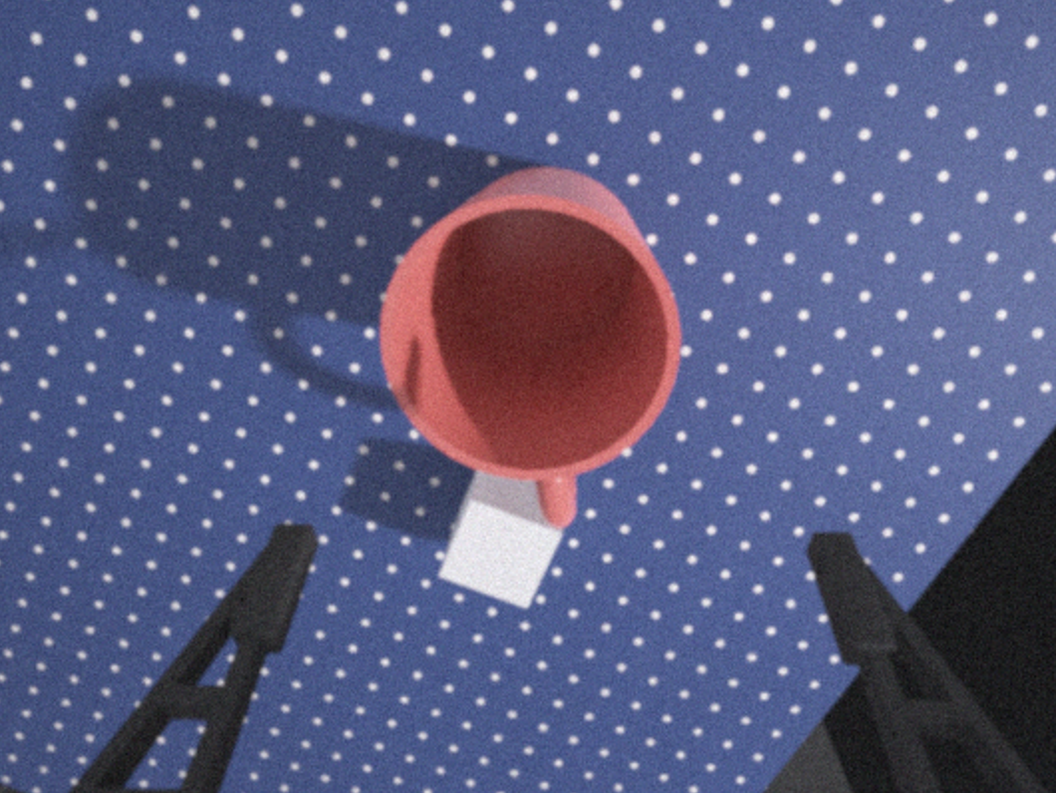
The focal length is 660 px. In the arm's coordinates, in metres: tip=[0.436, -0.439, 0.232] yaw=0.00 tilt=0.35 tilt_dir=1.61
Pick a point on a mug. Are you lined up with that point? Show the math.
Mug: at (532, 333)
Going straight down, the gripper lands at: (568, 328)
Offset right in the picture ≈ -0.014 m
Offset up in the picture ≈ -0.002 m
Picture right, in the arm's axes = (cos(yaw), sin(yaw)) = (cos(0.00), sin(0.00)) = (1.000, 0.000)
Picture up, in the arm's axes = (-sin(yaw), cos(yaw)) = (0.000, 1.000)
Move = offset right × picture right + offset up × picture up = -0.014 × (1.000, 0.000) + (-0.002) × (0.000, 1.000) = (-0.014, -0.002) m
Target = tip + move = (0.436, -0.439) + (-0.014, -0.002) = (0.422, -0.441) m
Distance to move = √((-0.014)² + (-0.002)²) = 0.014 m
Lined up (within 0.02 m)? 0.014 < 0.02, so yes
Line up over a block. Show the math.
Block: at (501, 540)
Going straight down, the gripper lands at: (568, 328)
Offset right in the picture ≈ -0.025 m
Offset up in the picture ≈ -0.076 m
Picture right, in the arm's axes = (cos(yaw), sin(yaw)) = (cos(0.00), sin(0.00)) = (1.000, 0.000)
Picture up, in the arm's axes = (-sin(yaw), cos(yaw)) = (0.000, 1.000)
Move = offset right × picture right + offset up × picture up = -0.025 × (1.000, 0.000) + (-0.076) × (0.000, 1.000) = (-0.025, -0.076) m
Target = tip + move = (0.436, -0.439) + (-0.025, -0.076) = (0.411, -0.515) m
Distance to move = √((-0.025)² + (-0.076)²) = 0.080 m
Already lined up (within 0.02 m)? 0.080 ≥ 0.02, so no
